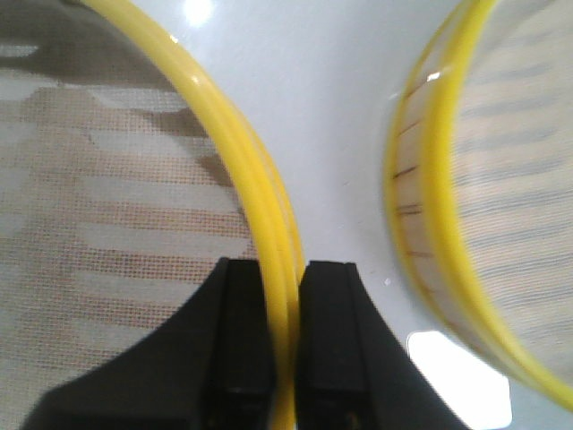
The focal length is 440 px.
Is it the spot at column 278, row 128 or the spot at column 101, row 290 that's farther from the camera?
The spot at column 278, row 128

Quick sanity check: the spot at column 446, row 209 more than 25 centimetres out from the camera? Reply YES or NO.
NO

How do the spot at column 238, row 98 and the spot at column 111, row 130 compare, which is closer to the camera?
The spot at column 111, row 130

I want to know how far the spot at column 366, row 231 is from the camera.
Around 21.8 centimetres

